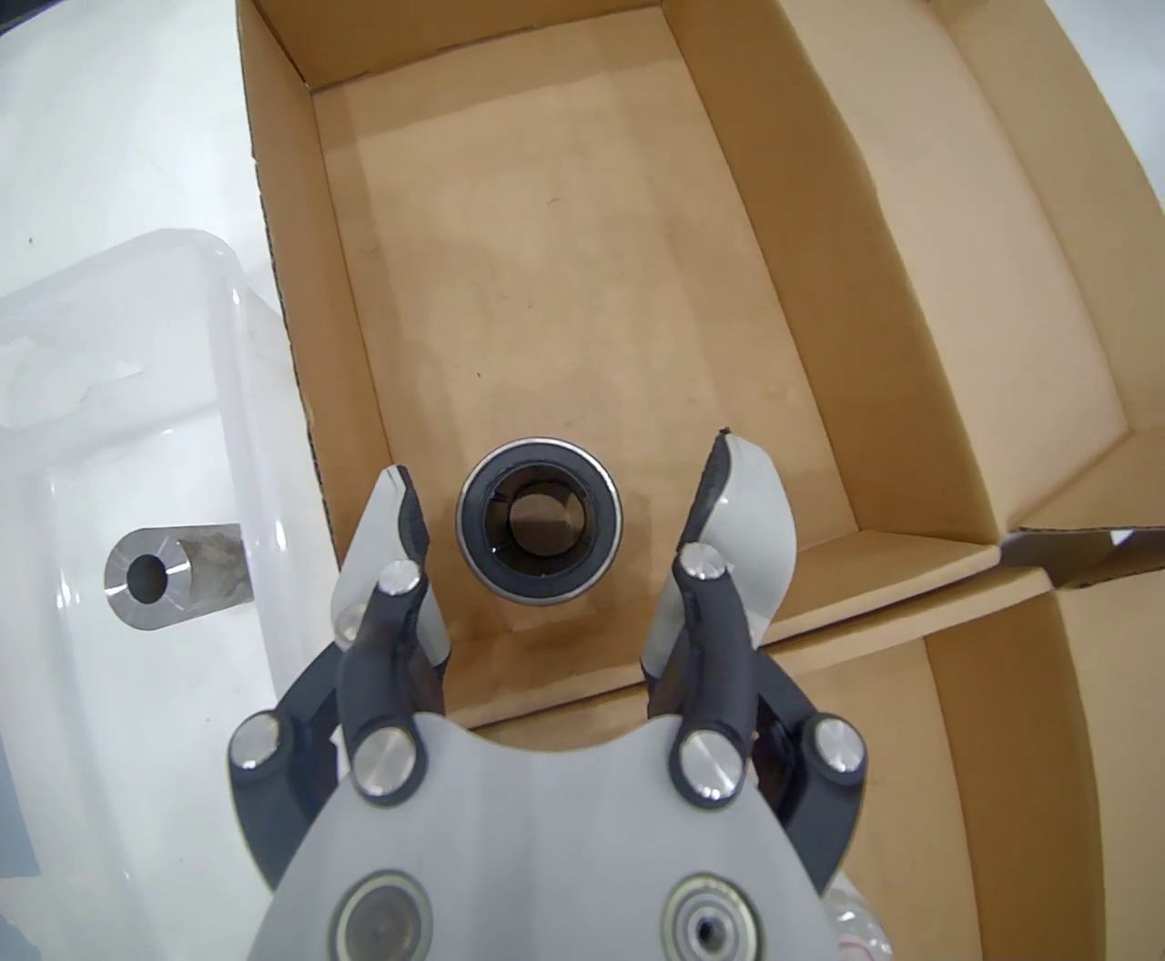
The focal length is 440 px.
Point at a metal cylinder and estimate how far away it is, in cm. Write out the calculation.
Location: (175, 574)
Edges: (165, 527), (185, 621)
Apparent size = sqrt((185 - 165)^2 + (621 - 527)^2) = 96 px
Actual size ≈ 3.6 cm
Depth = focal length * actual size / apparent size = 440 * 3.6 / 96 = 16.5 cm
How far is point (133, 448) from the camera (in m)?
0.209
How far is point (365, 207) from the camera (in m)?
0.216
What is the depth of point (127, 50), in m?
0.235
